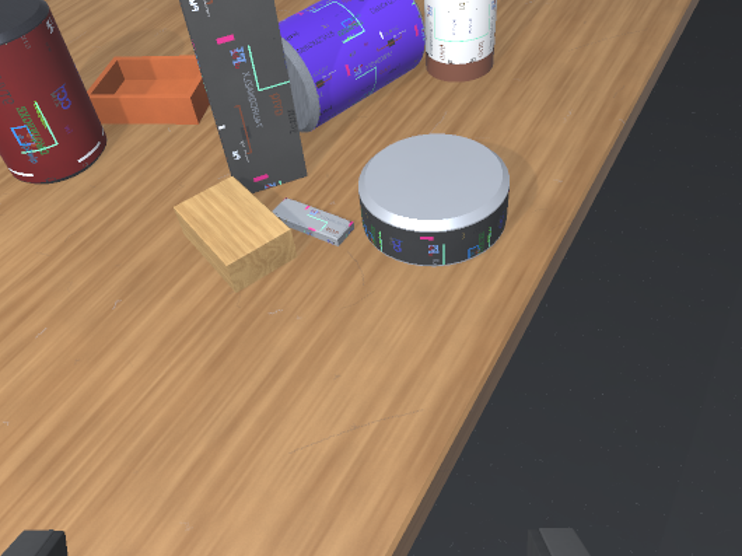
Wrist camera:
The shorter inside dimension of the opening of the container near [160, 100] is 5.1cm.
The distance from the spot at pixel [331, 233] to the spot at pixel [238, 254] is 5.9cm.
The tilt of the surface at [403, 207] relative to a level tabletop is 0 degrees.
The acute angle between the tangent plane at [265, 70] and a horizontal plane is 90 degrees.
